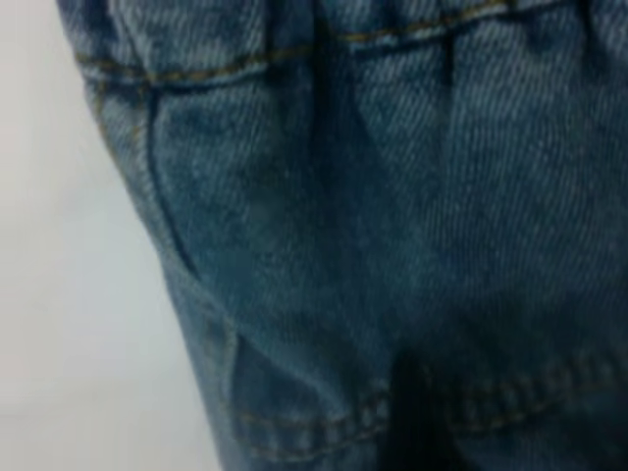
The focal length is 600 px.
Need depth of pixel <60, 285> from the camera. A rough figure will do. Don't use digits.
Eighteen centimetres
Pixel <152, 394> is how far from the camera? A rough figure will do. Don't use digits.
Eighteen centimetres
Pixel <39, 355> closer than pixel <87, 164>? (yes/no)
No
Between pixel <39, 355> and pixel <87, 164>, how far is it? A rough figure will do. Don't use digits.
Seven centimetres
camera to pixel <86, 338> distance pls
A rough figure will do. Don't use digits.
Eighteen centimetres
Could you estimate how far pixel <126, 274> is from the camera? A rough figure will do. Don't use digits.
Seventeen centimetres
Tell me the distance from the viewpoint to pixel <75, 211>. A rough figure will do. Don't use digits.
Seventeen centimetres
